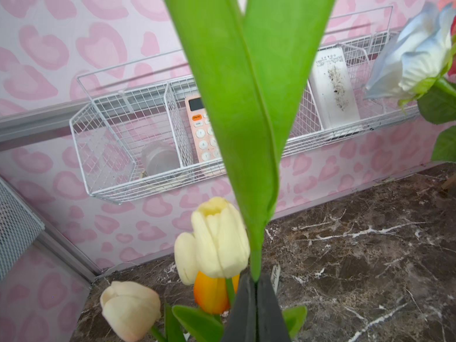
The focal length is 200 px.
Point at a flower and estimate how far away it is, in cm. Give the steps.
Position in the image: (130, 303)
Opposite edges: (106, 288), (151, 326)
Size in the image = √((151 − 106)² + (326 − 288)²) = 59 px
True size ≈ 4.4 cm
Depth = focal length × true size / size in the image = 200 × 4.4 / 59 = 14.9 cm
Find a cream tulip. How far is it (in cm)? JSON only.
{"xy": [218, 248], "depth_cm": 10.4}
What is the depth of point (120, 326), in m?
0.138
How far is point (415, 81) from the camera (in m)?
0.166
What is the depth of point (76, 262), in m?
0.483
